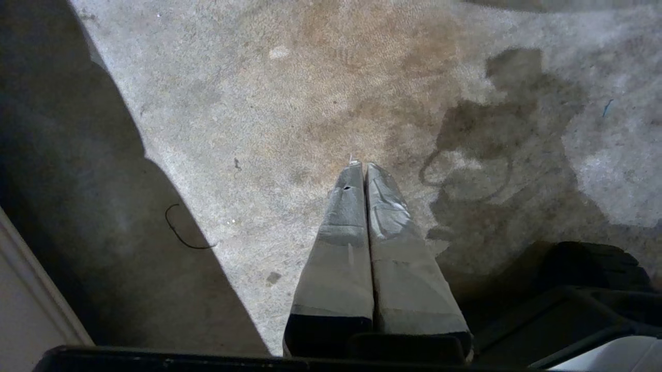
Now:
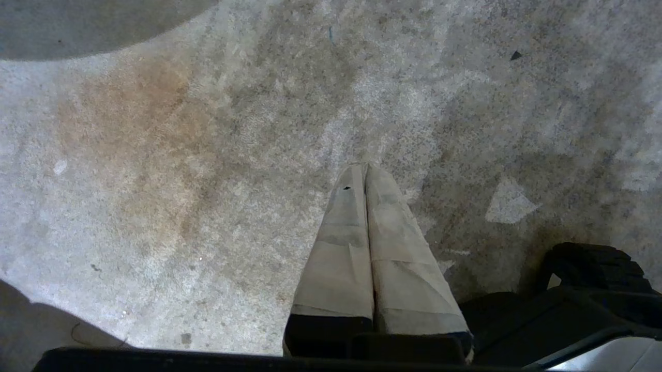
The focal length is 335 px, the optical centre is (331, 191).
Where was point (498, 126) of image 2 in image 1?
[600, 204]
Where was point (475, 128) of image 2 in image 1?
[578, 200]
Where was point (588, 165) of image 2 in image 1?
out of view
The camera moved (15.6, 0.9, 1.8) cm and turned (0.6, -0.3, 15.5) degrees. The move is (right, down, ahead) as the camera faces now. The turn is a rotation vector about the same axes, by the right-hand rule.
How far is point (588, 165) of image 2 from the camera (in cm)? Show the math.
Same point in image 1: out of view, so can't triangulate
Depth by eye ≈ 47.6 cm
